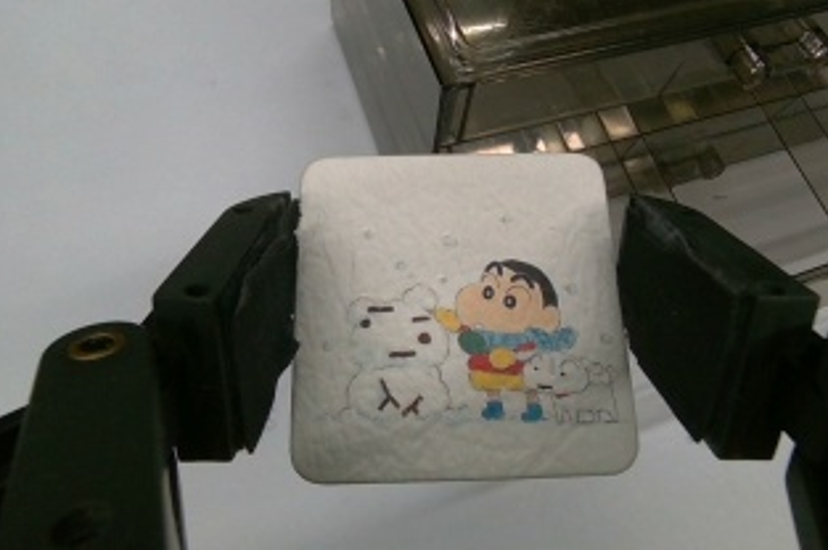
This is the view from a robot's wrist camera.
depth reading for the cartoon-printed white packet	9 centimeters
true width of the cartoon-printed white packet	5 centimeters
